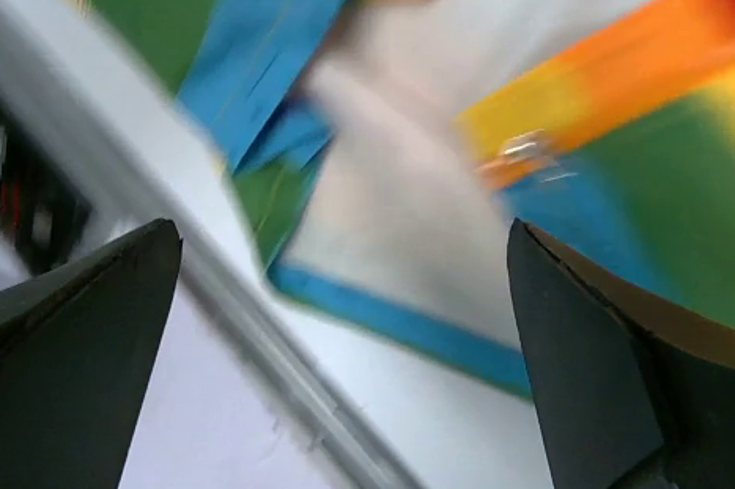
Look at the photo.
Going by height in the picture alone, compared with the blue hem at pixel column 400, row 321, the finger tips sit higher.
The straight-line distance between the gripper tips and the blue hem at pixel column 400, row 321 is 0.175 metres.
